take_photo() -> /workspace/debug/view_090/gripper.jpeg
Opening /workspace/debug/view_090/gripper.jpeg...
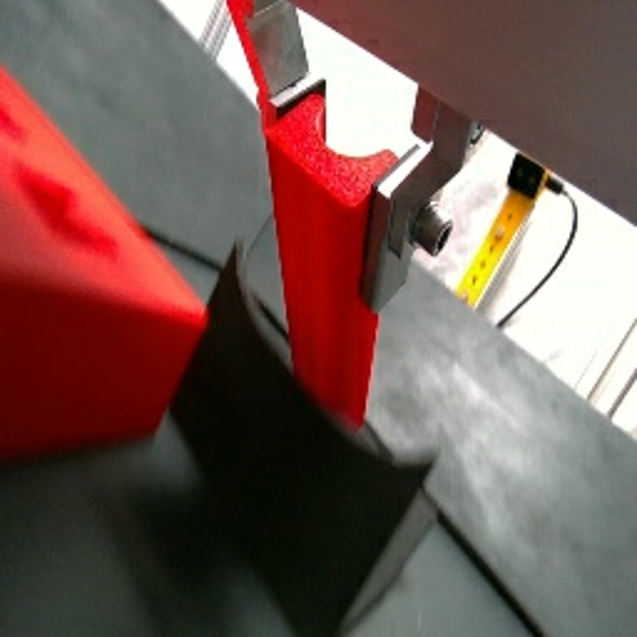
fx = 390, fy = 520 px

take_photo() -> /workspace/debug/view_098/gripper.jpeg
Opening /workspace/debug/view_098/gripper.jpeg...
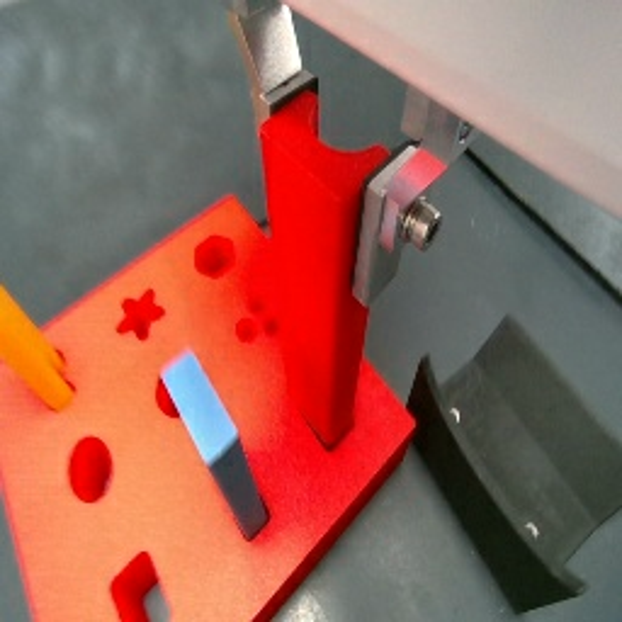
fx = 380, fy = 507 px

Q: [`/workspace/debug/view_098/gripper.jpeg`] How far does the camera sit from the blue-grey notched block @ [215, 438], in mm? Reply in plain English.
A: The blue-grey notched block @ [215, 438] sits about 149 millimeters away.
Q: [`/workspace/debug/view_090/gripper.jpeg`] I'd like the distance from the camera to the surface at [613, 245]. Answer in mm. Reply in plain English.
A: 497 millimeters.
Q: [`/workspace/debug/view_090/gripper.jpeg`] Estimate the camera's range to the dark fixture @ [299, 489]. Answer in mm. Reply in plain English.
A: About 154 millimeters.
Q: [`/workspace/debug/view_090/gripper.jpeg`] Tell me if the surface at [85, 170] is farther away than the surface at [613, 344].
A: no
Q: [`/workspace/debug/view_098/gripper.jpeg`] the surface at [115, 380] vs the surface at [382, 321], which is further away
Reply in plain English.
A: The surface at [382, 321] is the more distant one.
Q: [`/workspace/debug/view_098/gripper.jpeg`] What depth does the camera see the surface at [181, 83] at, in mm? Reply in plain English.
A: Depth: 360 millimeters.
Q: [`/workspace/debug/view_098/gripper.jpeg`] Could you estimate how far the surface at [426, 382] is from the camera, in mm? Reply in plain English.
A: I'd say 250 millimeters.
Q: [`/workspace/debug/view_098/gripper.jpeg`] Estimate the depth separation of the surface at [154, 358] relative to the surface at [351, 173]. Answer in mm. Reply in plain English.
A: Depth difference is 169 millimeters.
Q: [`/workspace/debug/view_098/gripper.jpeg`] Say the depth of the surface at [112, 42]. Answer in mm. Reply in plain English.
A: Estimated at 337 millimeters.
